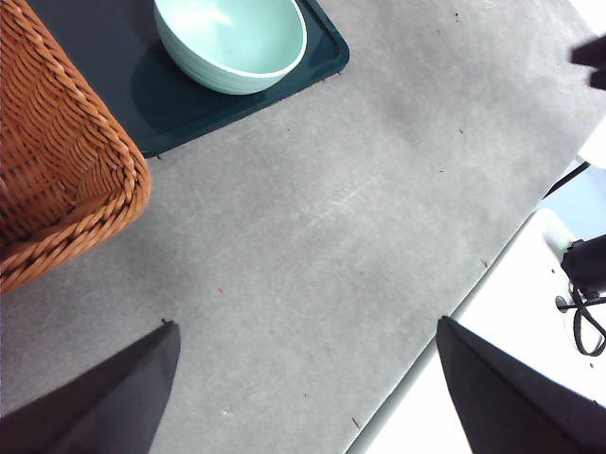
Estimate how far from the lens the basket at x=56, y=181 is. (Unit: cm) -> Roughly 27.6 cm from the viewpoint.
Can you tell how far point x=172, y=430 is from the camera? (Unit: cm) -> Looks like 26.7 cm.
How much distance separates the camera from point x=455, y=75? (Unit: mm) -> Close to 536 mm.
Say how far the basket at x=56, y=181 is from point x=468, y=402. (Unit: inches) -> That's roughly 10.8 in.
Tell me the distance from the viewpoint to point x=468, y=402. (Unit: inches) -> 4.0 in from the camera.
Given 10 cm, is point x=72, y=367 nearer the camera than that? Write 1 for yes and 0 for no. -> 0
